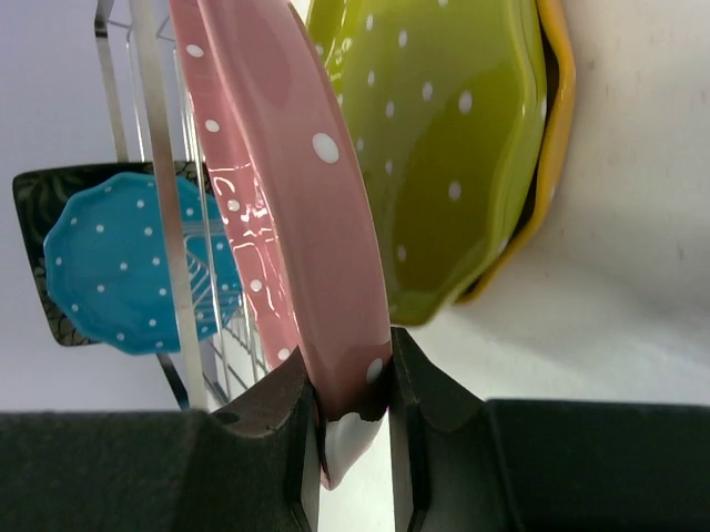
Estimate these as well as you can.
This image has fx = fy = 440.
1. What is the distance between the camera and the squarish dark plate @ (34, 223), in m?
0.437m
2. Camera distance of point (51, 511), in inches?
1.2in
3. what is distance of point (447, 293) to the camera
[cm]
17.9cm
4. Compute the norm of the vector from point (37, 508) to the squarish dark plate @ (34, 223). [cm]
51.4cm
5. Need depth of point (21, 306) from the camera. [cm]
65.5cm
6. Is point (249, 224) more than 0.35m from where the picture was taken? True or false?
False
